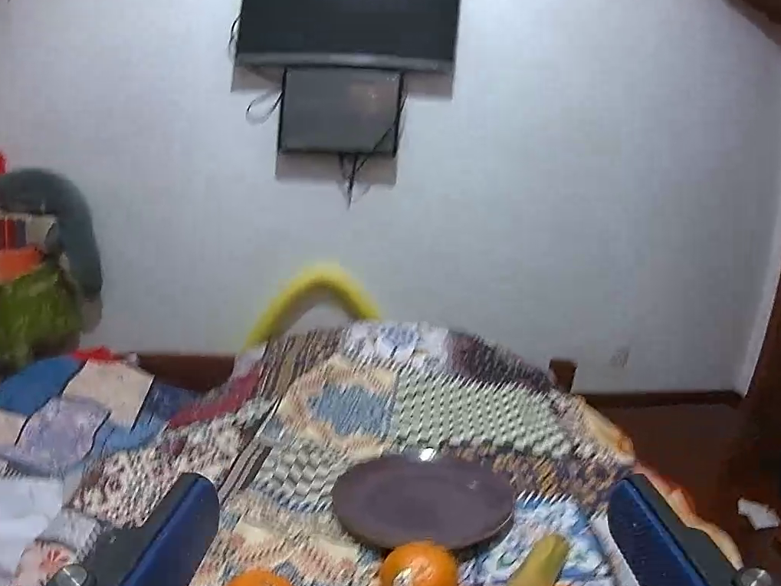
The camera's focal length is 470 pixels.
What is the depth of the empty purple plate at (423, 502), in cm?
48.8
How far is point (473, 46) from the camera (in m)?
1.393
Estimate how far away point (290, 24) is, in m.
1.233
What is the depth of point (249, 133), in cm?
142.0
